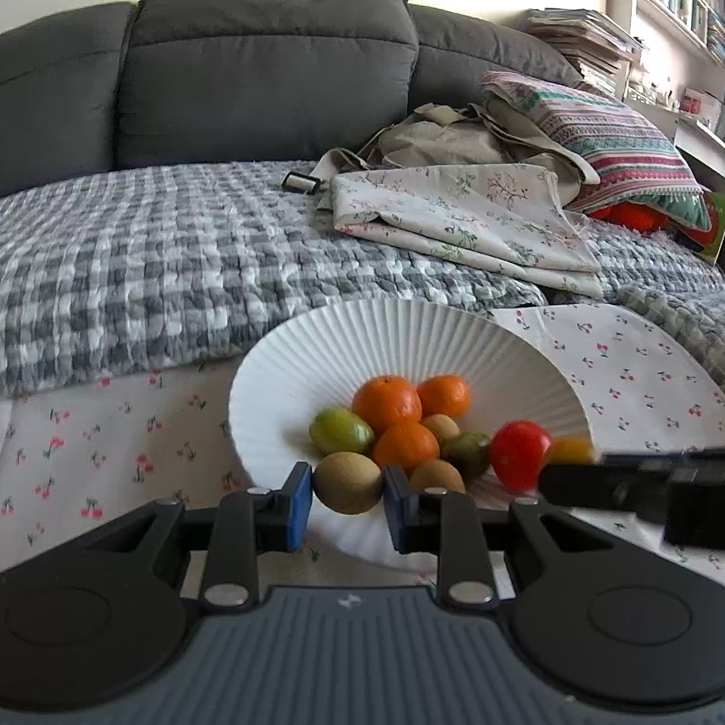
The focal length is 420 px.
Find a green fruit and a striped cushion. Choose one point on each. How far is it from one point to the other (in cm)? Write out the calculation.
Green fruit: pixel (336, 431), depth ≈ 21.4 cm
Striped cushion: pixel (637, 162), depth ≈ 46.3 cm
Offset across the image ≈ 57.8 cm
Depth offset = 46.3 − 21.4 = 24.9 cm
Distance = √(offset across the image² + depth offset²) = √(57.8² + 24.9²) = 62.9 cm
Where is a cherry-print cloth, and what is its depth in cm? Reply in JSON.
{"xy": [5, 482], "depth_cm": 19.6}
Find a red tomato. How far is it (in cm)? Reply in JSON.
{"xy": [519, 446], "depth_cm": 19.3}
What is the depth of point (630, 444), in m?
0.260
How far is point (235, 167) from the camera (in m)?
0.623
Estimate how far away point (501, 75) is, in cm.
58.3
